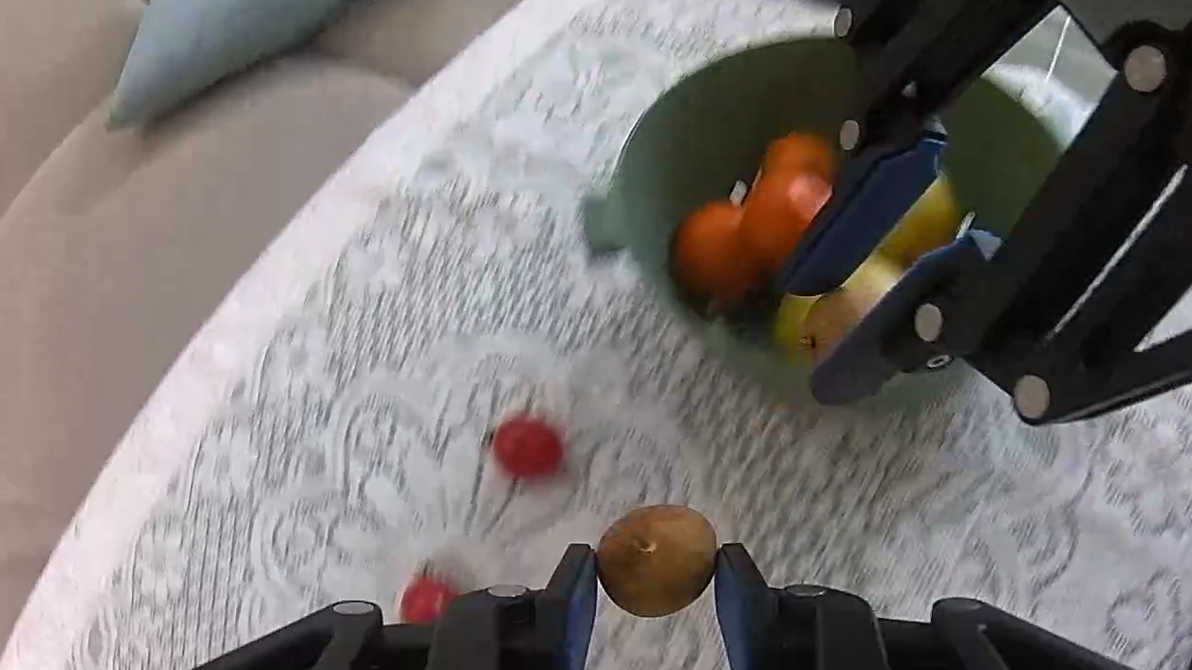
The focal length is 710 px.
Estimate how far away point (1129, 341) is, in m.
0.084
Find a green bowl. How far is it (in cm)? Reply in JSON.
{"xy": [661, 159], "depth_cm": 30.5}
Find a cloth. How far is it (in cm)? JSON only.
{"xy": [533, 599], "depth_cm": 12.0}
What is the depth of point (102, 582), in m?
0.336
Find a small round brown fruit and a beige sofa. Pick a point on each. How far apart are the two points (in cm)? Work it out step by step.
Small round brown fruit: pixel (658, 563), depth: about 15.0 cm
Beige sofa: pixel (91, 254), depth: about 48.1 cm
Offset across the image: about 54.5 cm
Depth offset = 48.1 - 15.0 = 33.1 cm
Straight-line distance = sqrt(offset across the image^2 + depth offset^2) = sqrt(54.5^2 + 33.1^2) = 63.8 cm
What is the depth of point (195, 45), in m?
0.499
